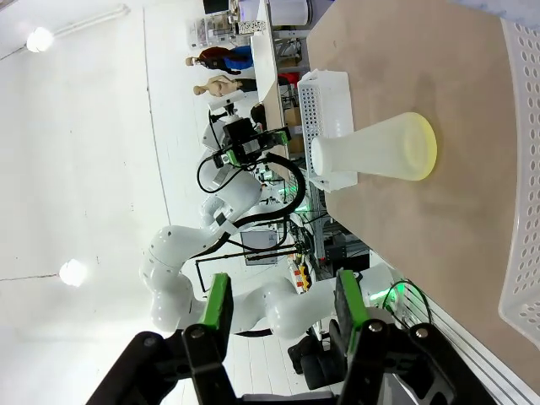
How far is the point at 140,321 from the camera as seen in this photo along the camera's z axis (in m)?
3.868

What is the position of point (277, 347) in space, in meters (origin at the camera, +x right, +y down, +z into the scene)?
(0.050, 1.605, 3.238)

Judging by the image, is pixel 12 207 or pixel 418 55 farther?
pixel 12 207

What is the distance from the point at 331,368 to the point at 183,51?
4.305 m

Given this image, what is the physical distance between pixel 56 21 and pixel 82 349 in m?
4.820

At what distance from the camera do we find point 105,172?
13.226 feet

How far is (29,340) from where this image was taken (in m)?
3.205

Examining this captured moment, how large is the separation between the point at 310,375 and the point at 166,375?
278.2cm

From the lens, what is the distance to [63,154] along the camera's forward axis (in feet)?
12.484

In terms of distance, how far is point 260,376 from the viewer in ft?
9.508

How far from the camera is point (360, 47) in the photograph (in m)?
0.546

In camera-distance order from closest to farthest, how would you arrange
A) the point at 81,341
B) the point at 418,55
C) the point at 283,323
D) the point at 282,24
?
the point at 418,55, the point at 283,323, the point at 282,24, the point at 81,341

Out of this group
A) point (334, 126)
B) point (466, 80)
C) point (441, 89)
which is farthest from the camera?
point (334, 126)

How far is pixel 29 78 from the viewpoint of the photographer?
3.368 m

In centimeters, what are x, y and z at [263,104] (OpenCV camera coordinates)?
(-7.3, -81.3, 235.2)

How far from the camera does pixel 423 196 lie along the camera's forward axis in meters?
0.443

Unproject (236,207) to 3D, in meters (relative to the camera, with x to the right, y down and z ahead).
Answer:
(-0.089, 0.002, 0.748)

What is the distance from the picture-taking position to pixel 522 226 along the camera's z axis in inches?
7.18

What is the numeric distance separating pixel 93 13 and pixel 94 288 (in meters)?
4.392

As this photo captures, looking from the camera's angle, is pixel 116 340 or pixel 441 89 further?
pixel 116 340

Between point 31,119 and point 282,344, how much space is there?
4.815 meters

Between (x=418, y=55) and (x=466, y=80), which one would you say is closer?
(x=466, y=80)

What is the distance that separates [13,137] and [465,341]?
5.563 metres
